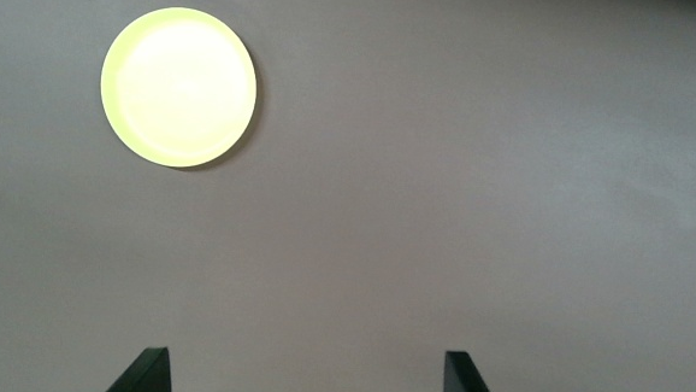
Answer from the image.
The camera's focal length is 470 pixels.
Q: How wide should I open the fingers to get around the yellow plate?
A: 18.6 centimeters
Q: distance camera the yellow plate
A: 55.9 centimeters
